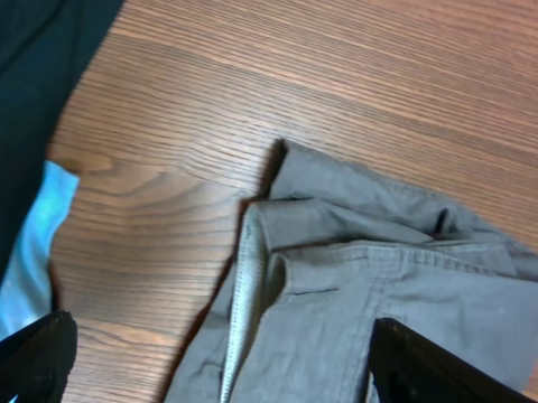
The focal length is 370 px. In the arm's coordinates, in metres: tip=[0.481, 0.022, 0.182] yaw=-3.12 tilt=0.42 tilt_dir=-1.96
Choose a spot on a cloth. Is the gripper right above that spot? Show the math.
Cloth: at (364, 250)
Going straight down, the gripper lands at: (181, 228)
Error right in the picture: about 0.135 m
Error up in the picture: about -0.015 m
Picture right, in the arm's axes = (cos(yaw), sin(yaw)) = (cos(-3.12), sin(-3.12)) = (-1.000, -0.022)
Picture up, in the arm's axes = (-sin(yaw), cos(yaw)) = (0.022, -1.000)
Move = error right * picture right + error up * picture up = 0.135 * (-1.000, -0.022) + (-0.015) * (0.022, -1.000) = (-0.135, 0.012) m
New position = tip + move = (0.481, 0.022) + (-0.135, 0.012) = (0.346, 0.034) m
Distance to move = sqrt((-0.135)^2 + 0.012^2) = 0.136 m
Lined up (within 0.02 m)? 0.136 >= 0.02, so no
